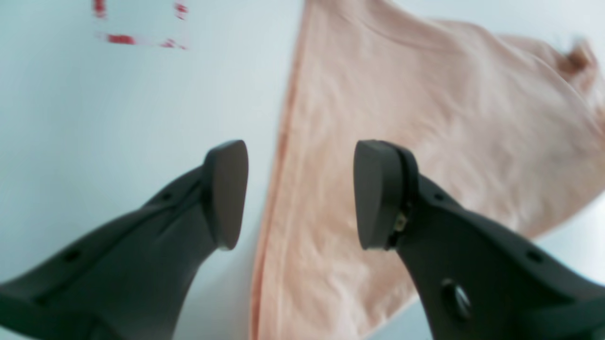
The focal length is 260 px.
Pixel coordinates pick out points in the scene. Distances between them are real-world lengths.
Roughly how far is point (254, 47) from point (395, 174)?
0.261 m

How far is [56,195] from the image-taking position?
24.6 cm

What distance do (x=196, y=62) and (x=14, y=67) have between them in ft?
0.543

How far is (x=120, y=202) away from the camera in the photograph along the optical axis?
0.846ft

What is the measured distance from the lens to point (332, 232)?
283 mm

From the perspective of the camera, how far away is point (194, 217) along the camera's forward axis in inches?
3.22

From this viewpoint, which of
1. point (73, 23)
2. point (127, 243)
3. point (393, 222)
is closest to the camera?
point (127, 243)

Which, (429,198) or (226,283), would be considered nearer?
(429,198)

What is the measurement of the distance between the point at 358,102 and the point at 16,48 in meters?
0.347

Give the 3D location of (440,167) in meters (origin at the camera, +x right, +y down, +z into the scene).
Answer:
(0.155, -0.006, 0.300)

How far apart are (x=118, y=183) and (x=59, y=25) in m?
0.164

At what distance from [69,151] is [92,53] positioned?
0.328 ft

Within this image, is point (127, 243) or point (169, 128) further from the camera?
point (169, 128)

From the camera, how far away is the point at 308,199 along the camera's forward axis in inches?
11.26

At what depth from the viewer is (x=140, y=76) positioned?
261 mm

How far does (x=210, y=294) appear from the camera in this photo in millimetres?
274

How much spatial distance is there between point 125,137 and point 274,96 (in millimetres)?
159

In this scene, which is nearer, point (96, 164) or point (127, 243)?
point (127, 243)

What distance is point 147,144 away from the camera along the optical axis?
263 millimetres

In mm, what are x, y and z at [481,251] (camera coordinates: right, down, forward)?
(42, 19, 61)

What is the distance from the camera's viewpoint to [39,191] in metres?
0.243

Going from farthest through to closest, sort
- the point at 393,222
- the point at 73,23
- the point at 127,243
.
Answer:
the point at 73,23
the point at 393,222
the point at 127,243

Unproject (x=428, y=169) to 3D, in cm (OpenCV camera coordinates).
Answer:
(14.1, -0.4, 29.8)
